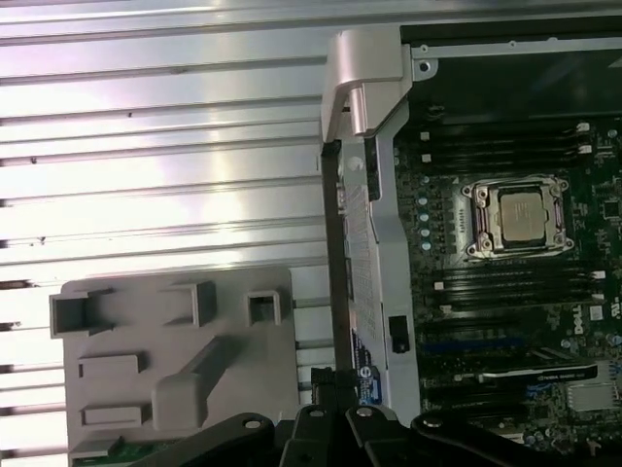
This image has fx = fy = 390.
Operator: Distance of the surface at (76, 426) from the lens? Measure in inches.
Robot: 14.0 inches
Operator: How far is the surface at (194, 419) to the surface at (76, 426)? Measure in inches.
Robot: 8.3 inches
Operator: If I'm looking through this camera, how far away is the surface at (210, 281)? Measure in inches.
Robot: 14.4 inches
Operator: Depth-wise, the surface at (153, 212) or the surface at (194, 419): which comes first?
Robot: the surface at (194, 419)
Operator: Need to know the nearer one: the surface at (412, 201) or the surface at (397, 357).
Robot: the surface at (397, 357)
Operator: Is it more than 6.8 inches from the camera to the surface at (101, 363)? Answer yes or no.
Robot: yes
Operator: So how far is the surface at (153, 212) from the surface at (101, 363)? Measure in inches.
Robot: 5.8 inches
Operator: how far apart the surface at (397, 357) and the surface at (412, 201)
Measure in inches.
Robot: 7.4 inches
